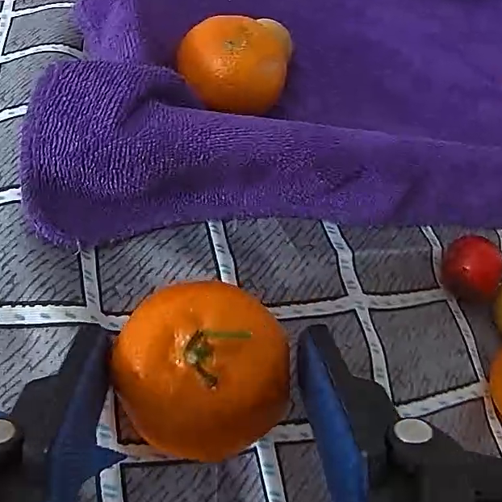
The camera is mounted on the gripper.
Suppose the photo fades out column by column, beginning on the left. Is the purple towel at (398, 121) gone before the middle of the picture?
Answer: no
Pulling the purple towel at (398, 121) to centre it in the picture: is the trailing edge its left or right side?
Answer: right
